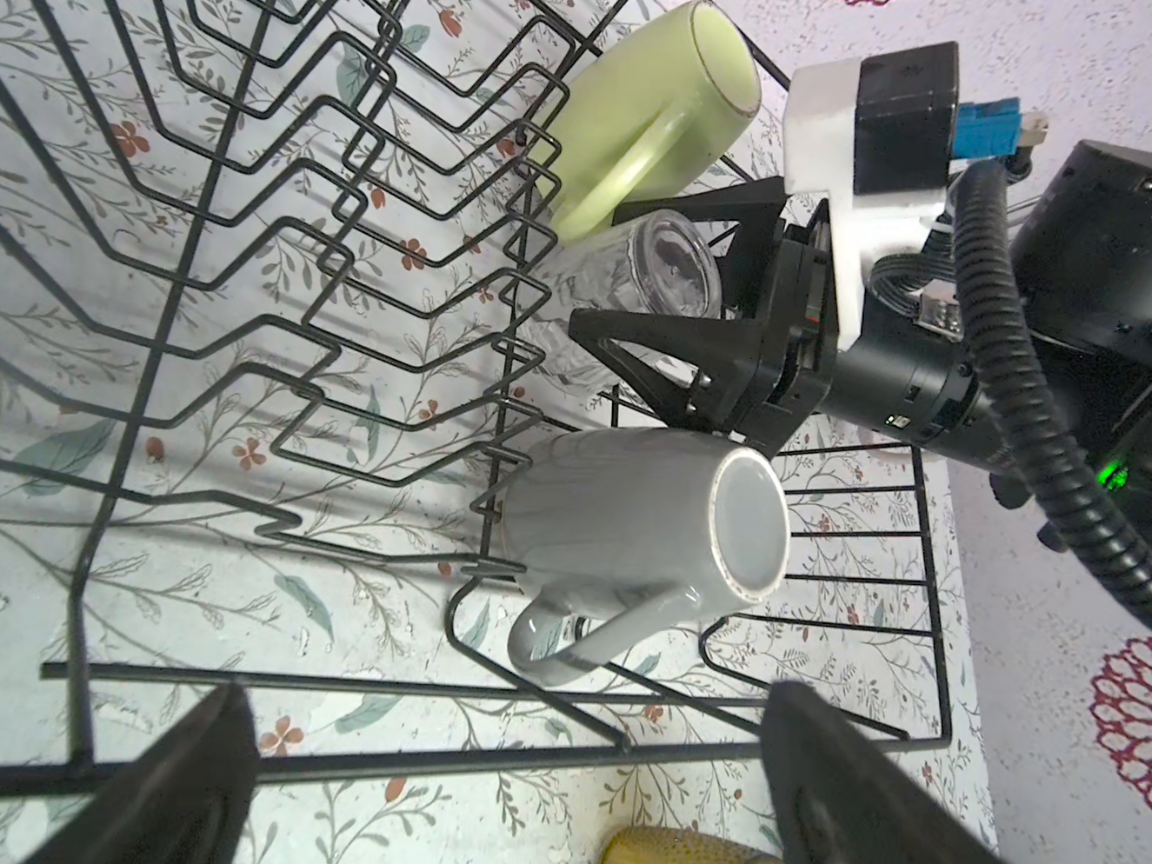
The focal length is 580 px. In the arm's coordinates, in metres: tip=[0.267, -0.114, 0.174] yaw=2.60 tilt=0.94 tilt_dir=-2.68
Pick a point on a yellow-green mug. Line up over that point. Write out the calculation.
Yellow-green mug: at (636, 129)
Where the gripper would land: (267, 629)
Offset right in the picture ≈ 0.120 m
Offset up in the picture ≈ 0.208 m
Picture right, in the arm's axes = (cos(yaw), sin(yaw)) = (cos(2.60), sin(2.60)) = (-0.857, 0.516)
Picture up, in the arm's axes = (-sin(yaw), cos(yaw)) = (-0.516, -0.857)
Move = offset right × picture right + offset up × picture up = 0.120 × (-0.857, 0.516) + 0.208 × (-0.516, -0.857) = (-0.210, -0.116) m
Goal = tip + move = (0.267, -0.114) + (-0.210, -0.116) = (0.057, -0.230) m
Length of the move = √((-0.210)² + (-0.116)²) = 0.240 m
Already lined up (within 0.02 m)? 0.240 ≥ 0.02, so no
